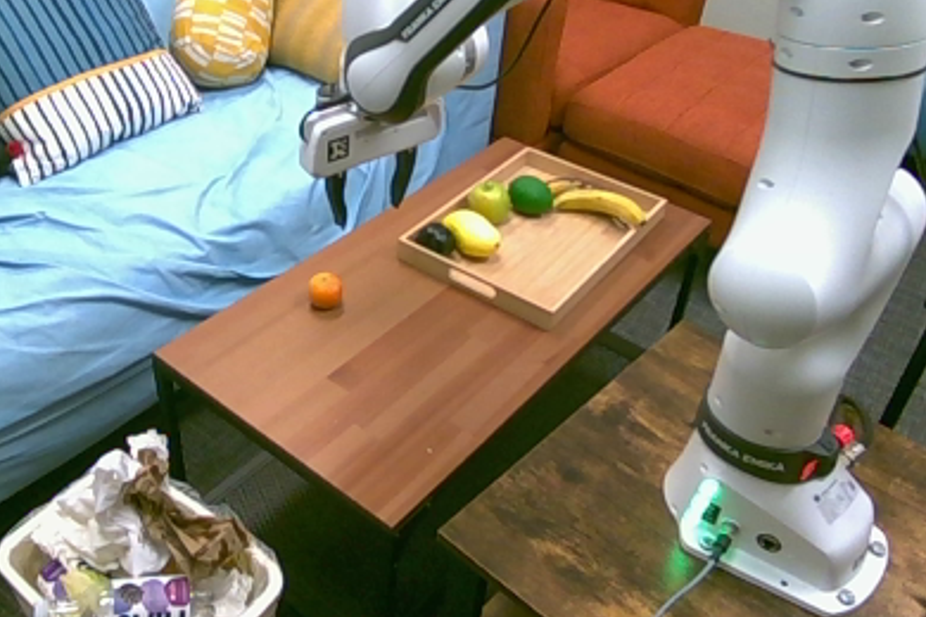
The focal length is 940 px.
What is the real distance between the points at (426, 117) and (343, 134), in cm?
12.7
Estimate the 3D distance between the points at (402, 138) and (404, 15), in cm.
29.3
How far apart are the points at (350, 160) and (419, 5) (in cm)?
29.8
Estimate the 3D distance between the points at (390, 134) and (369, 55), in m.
0.23
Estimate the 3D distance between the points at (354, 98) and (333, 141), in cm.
15.4
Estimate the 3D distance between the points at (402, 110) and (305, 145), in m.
0.20
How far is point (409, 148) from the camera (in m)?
1.24
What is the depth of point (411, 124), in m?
1.21
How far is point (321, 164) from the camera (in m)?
1.16
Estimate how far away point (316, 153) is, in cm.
114.2
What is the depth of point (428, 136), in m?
1.23
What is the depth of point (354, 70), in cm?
98.5
